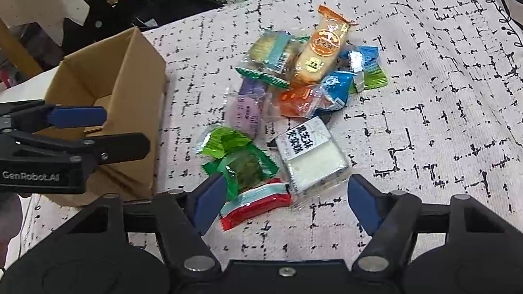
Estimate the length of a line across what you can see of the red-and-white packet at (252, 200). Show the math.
Physical size ≈ 2.5 cm
Opposite edges: (248, 190), (258, 215)
Size in pixels = √((258 − 248)² + (215 − 190)²) = 27 px
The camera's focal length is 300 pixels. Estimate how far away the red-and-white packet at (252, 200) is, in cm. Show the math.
Distance from the camera = focal length × physical size ÷ size in pixels = 300 × 2.5 ÷ 27 = 27.8 cm
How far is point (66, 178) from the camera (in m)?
0.121
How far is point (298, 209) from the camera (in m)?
0.261
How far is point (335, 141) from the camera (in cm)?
27.1
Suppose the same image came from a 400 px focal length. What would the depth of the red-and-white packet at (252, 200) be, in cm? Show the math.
Distance from the camera = focal length × physical size ÷ size in pixels = 400 × 2.5 ÷ 27 = 37.0 cm
